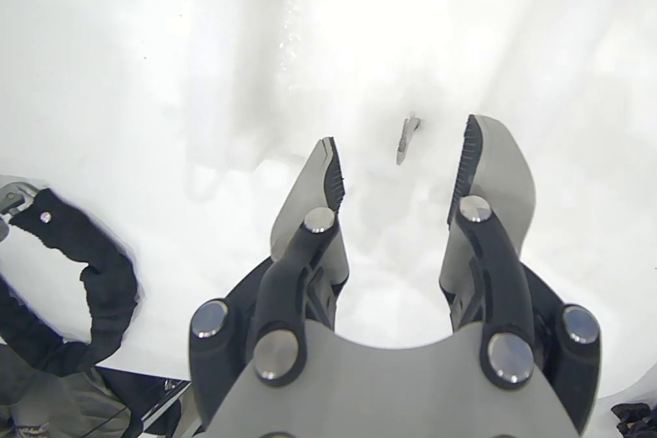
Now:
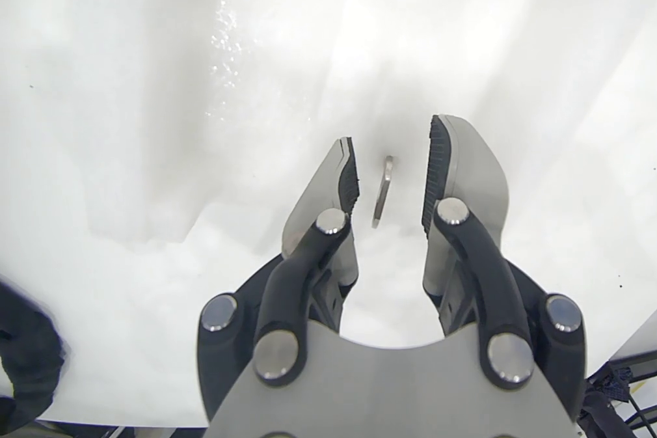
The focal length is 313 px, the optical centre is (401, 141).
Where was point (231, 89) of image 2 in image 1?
[294, 61]
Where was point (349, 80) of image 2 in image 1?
[385, 51]
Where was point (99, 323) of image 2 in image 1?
[174, 267]
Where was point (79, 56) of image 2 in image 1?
[184, 33]
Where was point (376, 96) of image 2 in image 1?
[407, 65]
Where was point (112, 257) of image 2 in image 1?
[192, 204]
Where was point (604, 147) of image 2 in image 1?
[625, 122]
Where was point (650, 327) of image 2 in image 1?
out of view
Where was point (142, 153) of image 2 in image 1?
[224, 113]
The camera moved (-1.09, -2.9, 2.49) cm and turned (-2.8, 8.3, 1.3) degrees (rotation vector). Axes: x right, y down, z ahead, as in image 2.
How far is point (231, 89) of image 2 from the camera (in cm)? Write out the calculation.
Same point in image 1: (294, 61)
Lens distortion: small
With the camera's turn undone = (294, 61) rotated by (2.8, -8.3, -1.3) degrees = (236, 42)
Parallax in y = 42 - 89 = -47 px
Pixels from centre = 42 - 141 = -99 px
Depth = (focal length · move down - pixels from centre · move ahead) / parallax = (313 · (-2.9) - (-99) · 2.49) / (-47) = (-907.7 - (-246.51)) / (-47) = -661.19 / (-47) = 14.1 cm
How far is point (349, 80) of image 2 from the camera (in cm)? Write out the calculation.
Same point in image 1: (385, 51)
Lens distortion: small
With the camera's turn undone = (385, 51) rotated by (2.8, -8.3, -1.3) degrees = (336, 33)
Parallax in y = 33 - 80 = -47 px
Pixels from centre = 33 - 141 = -108 px
Depth = (focal length · move down - pixels from centre · move ahead) / parallax = (313 · (-2.9) - (-108) · 2.49) / (-47) = (-907.7 - (-268.92)) / (-47) = -638.78 / (-47) = 13.6 cm
